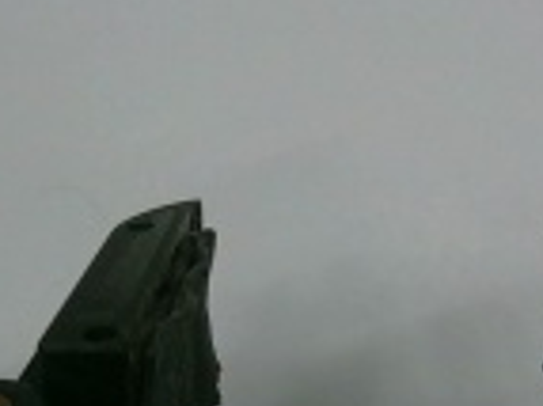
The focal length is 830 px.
> Estimate the real-world distance between the surface at [119, 320] and the surface at [252, 290]. Use mm. Answer in JSON.
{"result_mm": 87}
> Depth of the surface at [252, 290] from the viewer (mm)? Answer in JSON.
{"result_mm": 163}
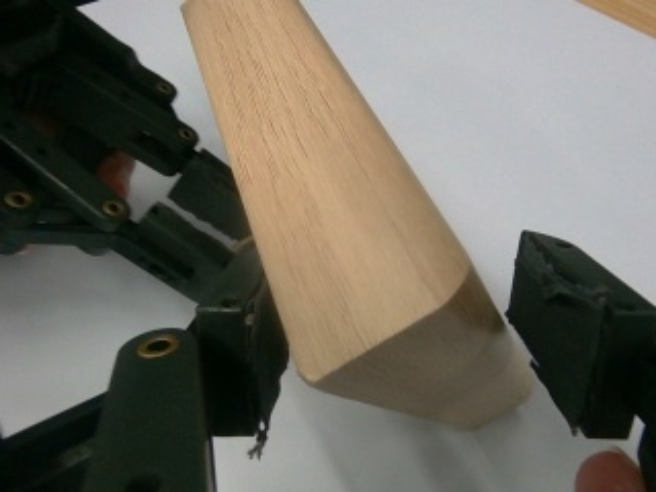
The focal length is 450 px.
> Estimate the real-world distance between the surface at [376, 21] and the surface at [121, 76]. Use mm. Answer in JSON.
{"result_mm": 220}
> Depth of the surface at [3, 87] from the viewer (mm)? Answer in JSON.
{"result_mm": 140}
